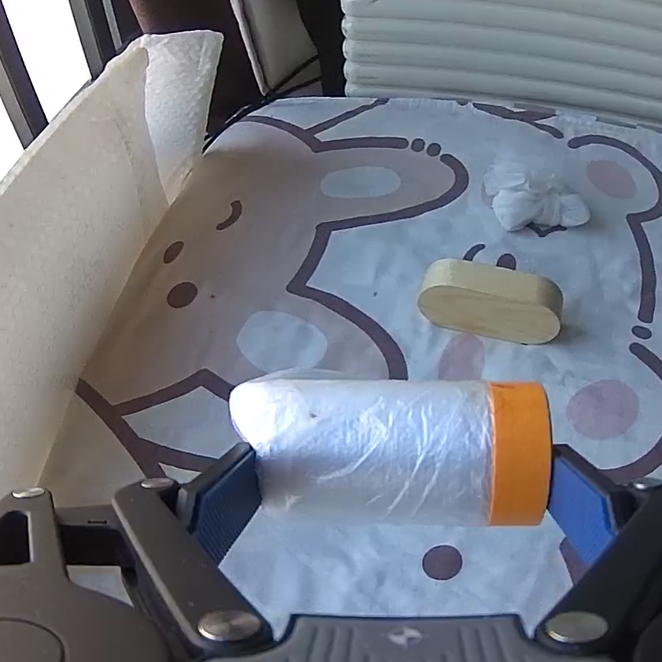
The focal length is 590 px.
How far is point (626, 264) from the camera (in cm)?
42.6
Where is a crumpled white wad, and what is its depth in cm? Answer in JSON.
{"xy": [534, 200], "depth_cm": 42.5}
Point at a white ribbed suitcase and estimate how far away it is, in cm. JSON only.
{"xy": [562, 10], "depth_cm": 45.4}
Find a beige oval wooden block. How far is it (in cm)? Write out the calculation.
Location: (490, 301)
Edge pixels: (421, 286), (562, 317)
Size in the image = sqrt((562 - 421)^2 + (317 - 286)^2) = 144 px
Physical size: about 9.0 cm
Distance from the camera = focal length * physical size / size in the image = 590 * 9.0 / 144 = 36.9 cm
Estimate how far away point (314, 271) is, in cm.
42.4
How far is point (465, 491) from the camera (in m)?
0.14
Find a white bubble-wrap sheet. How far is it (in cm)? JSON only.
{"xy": [10, 294], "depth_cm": 28.3}
